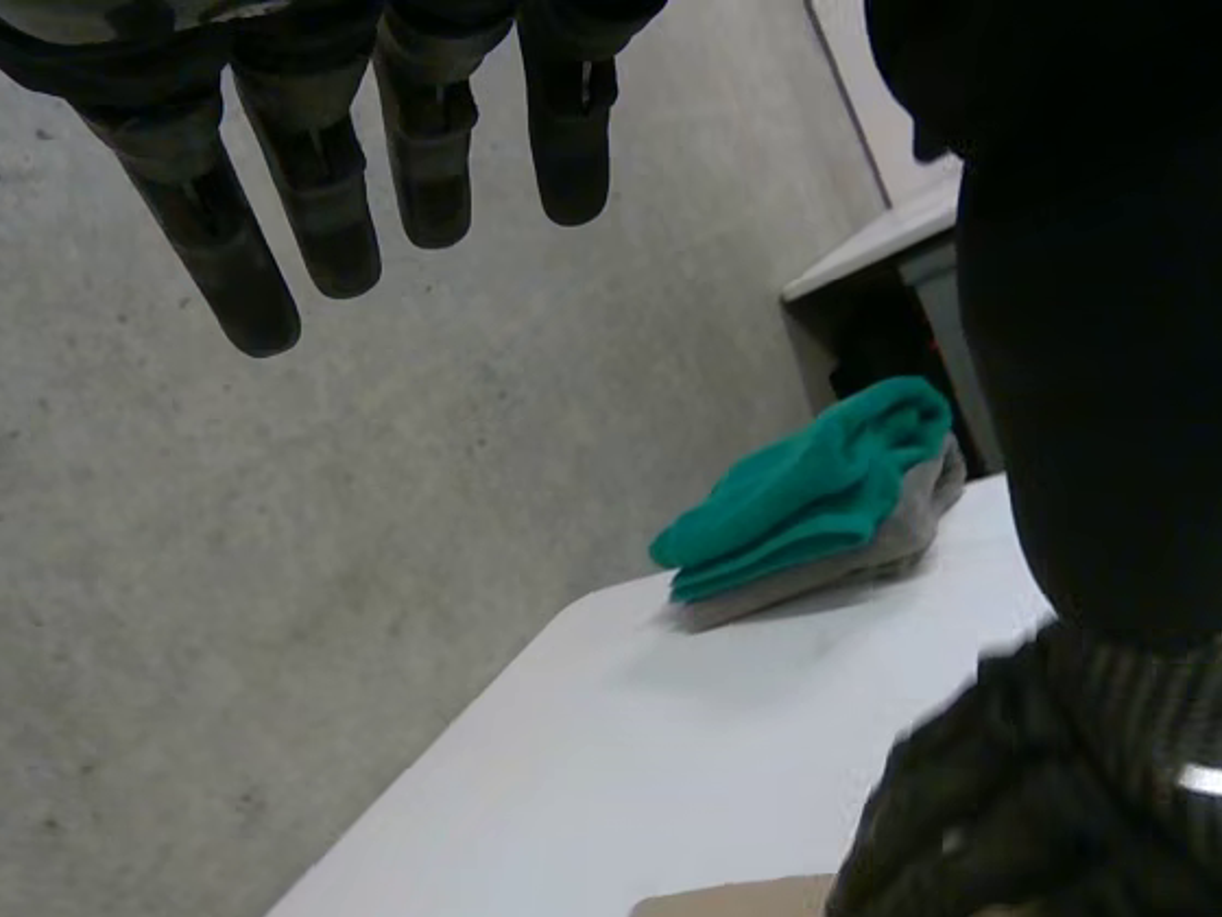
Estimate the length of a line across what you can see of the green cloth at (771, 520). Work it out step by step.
Real span ≈ 24.8 cm
Opposite edges: (675, 578), (949, 415)
Span in pixels = sqrt((949 - 675)^2 + (578 - 415)^2) = 319 px
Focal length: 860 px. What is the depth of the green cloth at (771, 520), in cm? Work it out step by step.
Depth = focal length * real span / span in pixels = 860 * 24.8 / 319 = 66.9 cm
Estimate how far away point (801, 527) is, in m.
0.62
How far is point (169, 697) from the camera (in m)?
0.63
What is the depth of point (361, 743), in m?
0.74
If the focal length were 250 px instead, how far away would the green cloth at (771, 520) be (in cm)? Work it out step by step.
Depth = focal length * real span / span in pixels = 250 * 24.8 / 319 = 19.4 cm
